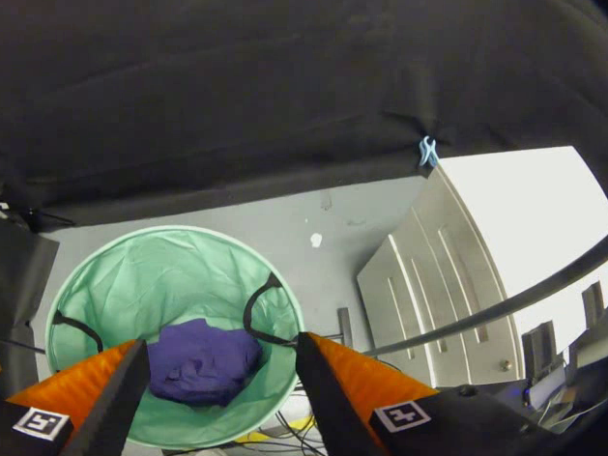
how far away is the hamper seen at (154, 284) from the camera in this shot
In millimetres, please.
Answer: 650
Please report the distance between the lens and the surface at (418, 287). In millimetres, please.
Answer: 673
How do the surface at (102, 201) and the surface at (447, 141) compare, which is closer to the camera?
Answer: surface at (102, 201)
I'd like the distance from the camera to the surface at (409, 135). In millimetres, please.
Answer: 1133
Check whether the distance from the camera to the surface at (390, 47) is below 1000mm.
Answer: yes
